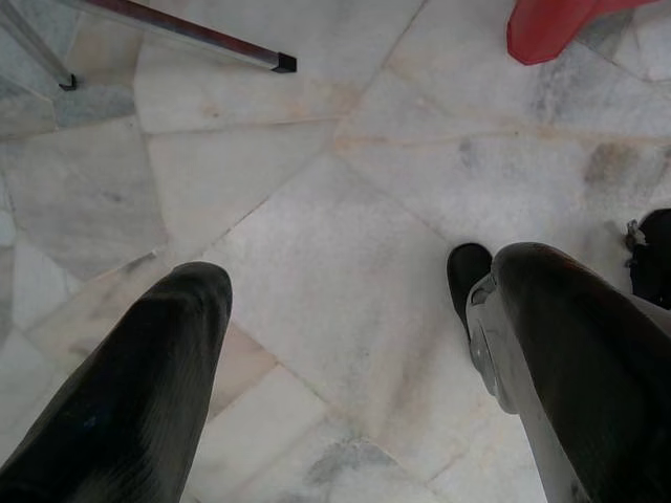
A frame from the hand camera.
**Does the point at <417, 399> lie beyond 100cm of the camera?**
no

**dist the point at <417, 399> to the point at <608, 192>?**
40.2cm

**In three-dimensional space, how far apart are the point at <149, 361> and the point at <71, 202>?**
83.1cm

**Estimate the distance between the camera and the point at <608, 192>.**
59.0cm

